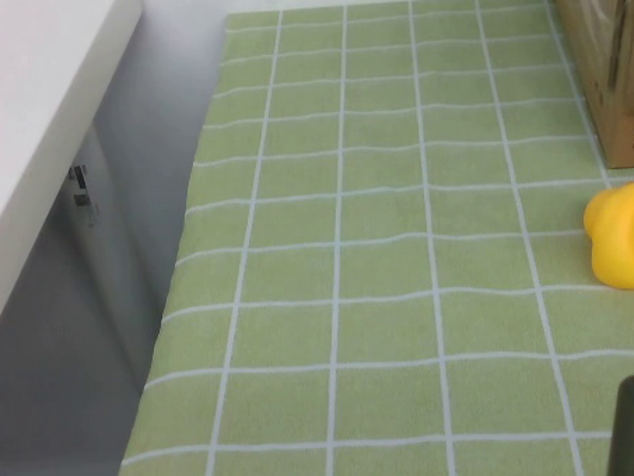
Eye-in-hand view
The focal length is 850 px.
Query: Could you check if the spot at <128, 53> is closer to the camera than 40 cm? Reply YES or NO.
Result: NO
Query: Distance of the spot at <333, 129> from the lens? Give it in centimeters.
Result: Approximately 56.2 cm.
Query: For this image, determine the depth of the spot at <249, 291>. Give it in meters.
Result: 0.451 m.
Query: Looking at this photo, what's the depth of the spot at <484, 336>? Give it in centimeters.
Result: Depth: 40.9 cm.
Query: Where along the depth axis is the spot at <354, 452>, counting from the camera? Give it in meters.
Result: Estimated at 0.366 m.
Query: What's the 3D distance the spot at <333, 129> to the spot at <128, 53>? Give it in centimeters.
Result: ~25.8 cm
